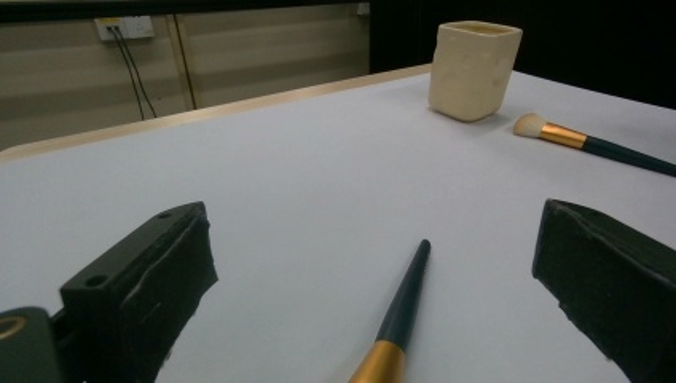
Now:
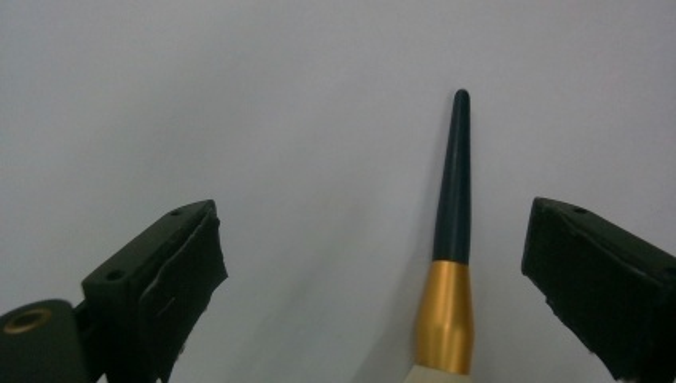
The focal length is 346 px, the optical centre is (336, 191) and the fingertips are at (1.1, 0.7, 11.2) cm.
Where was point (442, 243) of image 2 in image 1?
[387, 326]
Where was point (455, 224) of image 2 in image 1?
[400, 308]
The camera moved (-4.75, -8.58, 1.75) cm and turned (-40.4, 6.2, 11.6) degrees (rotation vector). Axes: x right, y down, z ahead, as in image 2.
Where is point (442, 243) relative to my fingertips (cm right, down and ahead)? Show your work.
Same point in image 1: (387, 326)
Lens distortion: small
Without the rotation = (387, 326) rotated by (40.4, -6.2, -11.6) degrees = (348, 64)
Shift in y = 64 − 243 = -179 px
Pixels from centre = 64 − 191 = -127 px
Depth = (focal length × move down − pixels from centre × move ahead) / shift = (346 × (-8.58) − (-127) × 1.75) / (-179) = (-2968.68 − (-222.25)) / (-179) = -2746.43 / (-179) = 15.3 cm
Right of the camera = (x − centre x) × depth / focal length = (442 − 336) × 15.3 / 346 = 4.7 cm
Down from the camera = (y − centre y) × depth / focal length = (243 − 191) × 15.3 / 346 = 2.3 cm
Offset = (right, down, depth) − fingertips = (4.7, 2.3, 15.3) − (1.1, 0.7, 11.2) = (3.6, 1.6, 4.1) cm
If I closed now, would that point be between the fingertips? no
